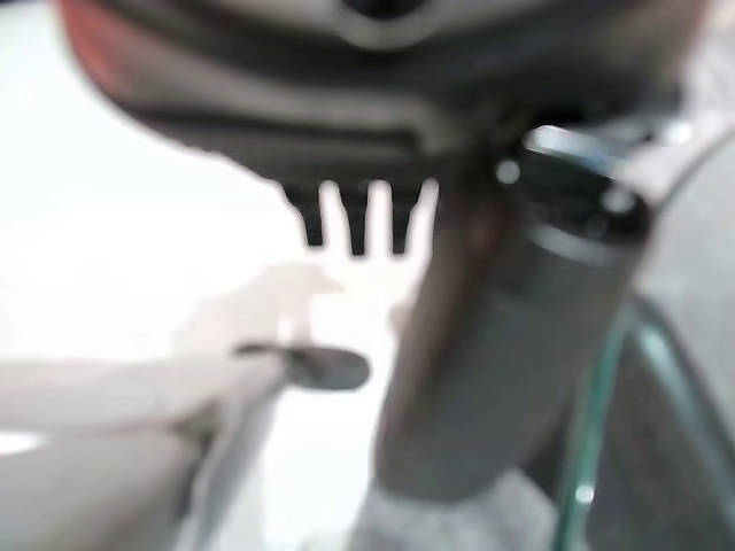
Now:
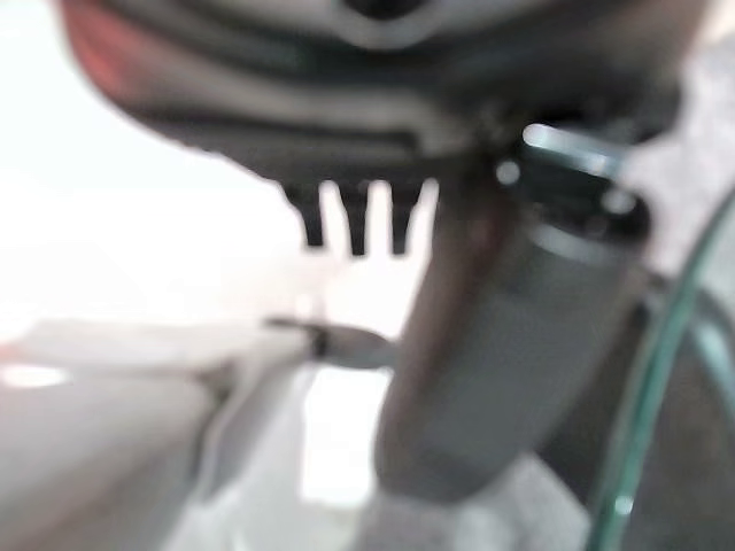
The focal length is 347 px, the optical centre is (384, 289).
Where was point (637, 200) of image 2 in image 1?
on the gripper
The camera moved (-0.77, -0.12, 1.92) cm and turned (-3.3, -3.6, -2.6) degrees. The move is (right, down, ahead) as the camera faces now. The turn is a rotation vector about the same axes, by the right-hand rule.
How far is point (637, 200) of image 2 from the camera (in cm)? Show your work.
Match in image 1: it moves with the camera, so can't triangulate
Depth ≈ 5.3 cm
